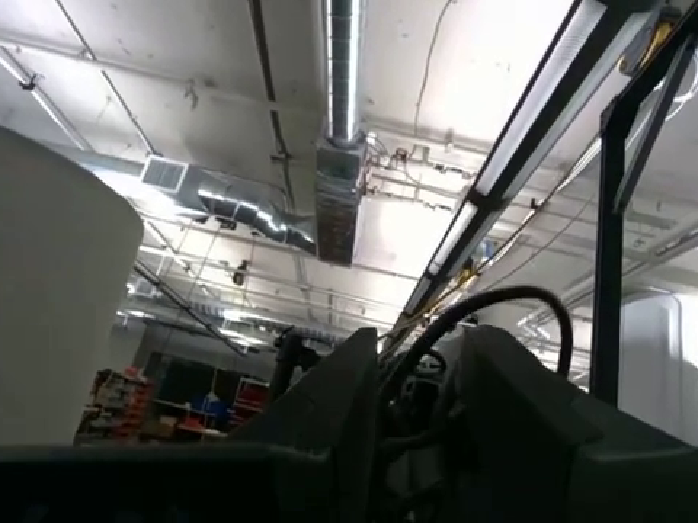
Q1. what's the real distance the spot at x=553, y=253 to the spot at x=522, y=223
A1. Around 41 cm

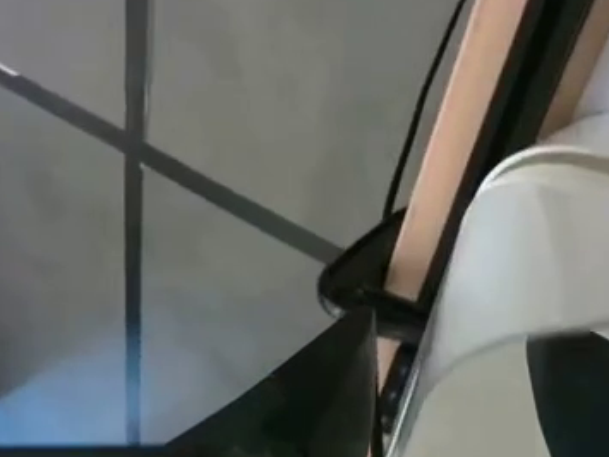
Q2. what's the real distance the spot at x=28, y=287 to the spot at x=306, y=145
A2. Around 161 cm

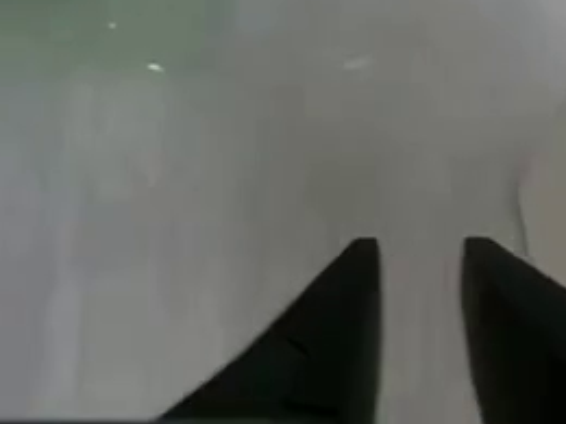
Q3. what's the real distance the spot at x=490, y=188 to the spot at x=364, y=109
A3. Around 6 cm

